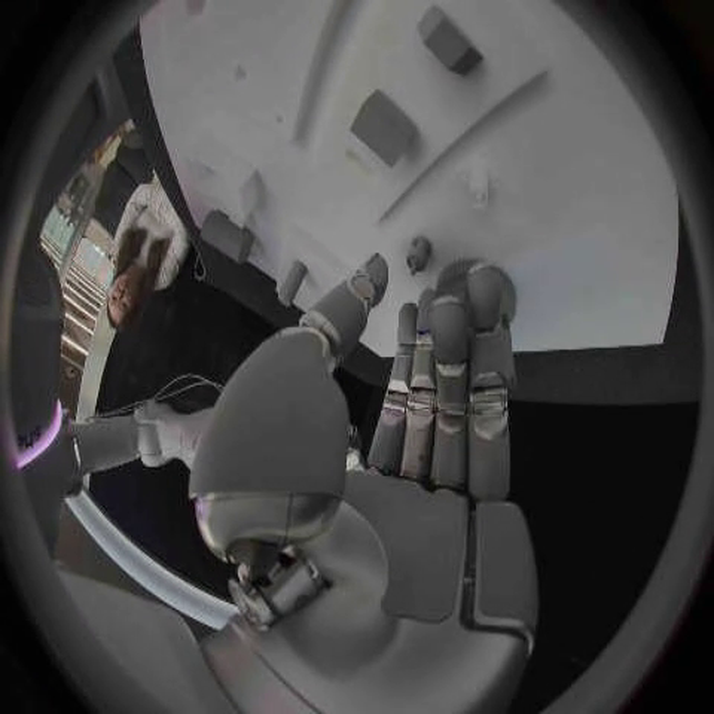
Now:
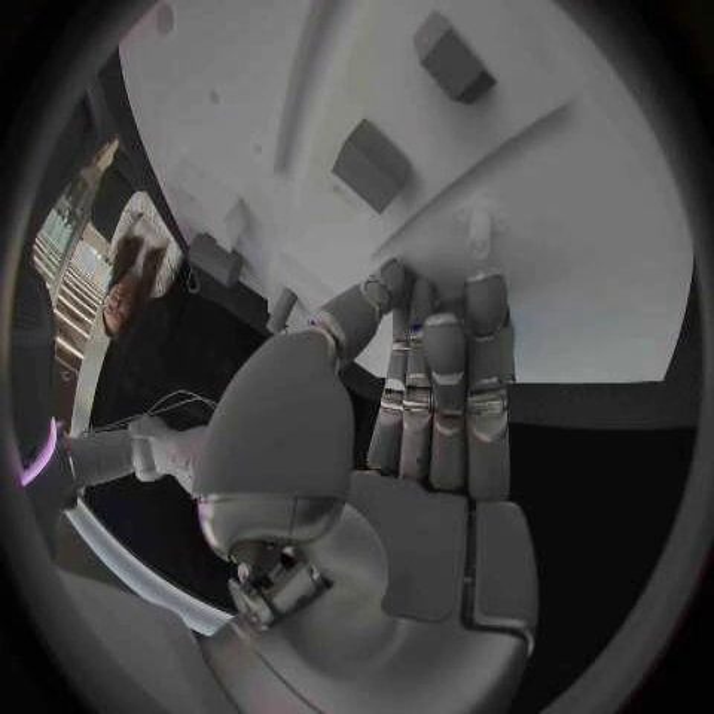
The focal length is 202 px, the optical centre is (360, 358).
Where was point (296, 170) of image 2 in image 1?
[313, 140]
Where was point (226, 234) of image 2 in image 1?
[240, 208]
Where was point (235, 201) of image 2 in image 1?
[251, 174]
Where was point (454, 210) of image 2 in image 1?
[455, 172]
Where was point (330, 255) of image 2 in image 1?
[341, 223]
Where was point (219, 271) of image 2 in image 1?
[231, 248]
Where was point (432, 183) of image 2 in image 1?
[435, 146]
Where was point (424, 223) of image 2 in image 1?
[429, 186]
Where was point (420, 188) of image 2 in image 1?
[425, 150]
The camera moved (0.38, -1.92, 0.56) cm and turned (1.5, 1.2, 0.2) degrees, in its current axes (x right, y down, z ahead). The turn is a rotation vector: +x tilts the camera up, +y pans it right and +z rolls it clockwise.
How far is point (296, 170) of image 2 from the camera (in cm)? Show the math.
Same point in image 1: (313, 140)
Lens distortion: too large to triangulate
Depth by eye ≈ 8.4 cm
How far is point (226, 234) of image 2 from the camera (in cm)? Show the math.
Same point in image 1: (240, 208)
Lens distortion: too large to triangulate
Depth by eye ≈ 12.2 cm
